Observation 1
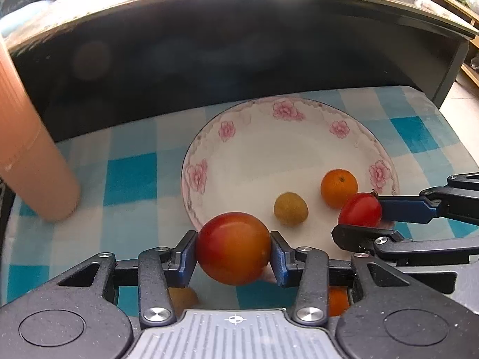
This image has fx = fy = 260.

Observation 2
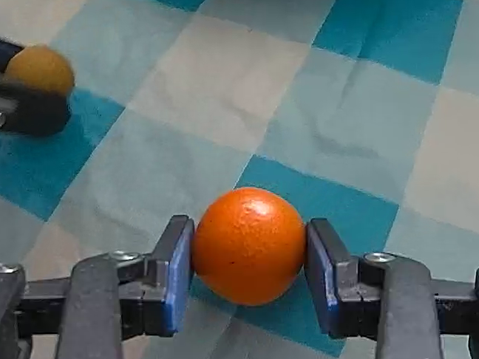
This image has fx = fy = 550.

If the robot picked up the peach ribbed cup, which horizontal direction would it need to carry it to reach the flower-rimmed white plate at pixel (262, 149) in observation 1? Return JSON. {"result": "right"}
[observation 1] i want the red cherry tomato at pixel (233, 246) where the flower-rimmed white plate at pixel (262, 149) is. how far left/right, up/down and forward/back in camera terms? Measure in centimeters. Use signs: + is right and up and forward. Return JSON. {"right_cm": 2.7, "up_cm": 6.1, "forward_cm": 12.6}
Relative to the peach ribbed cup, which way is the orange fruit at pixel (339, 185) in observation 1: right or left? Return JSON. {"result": "right"}
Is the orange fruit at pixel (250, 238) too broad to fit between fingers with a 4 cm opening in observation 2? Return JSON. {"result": false}
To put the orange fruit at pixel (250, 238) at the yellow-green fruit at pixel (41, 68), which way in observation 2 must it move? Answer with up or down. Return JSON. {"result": "up"}
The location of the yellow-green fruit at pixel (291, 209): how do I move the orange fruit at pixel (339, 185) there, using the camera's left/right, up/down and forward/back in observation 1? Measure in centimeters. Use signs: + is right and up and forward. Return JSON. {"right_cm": -4.3, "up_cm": -1.7, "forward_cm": -0.8}
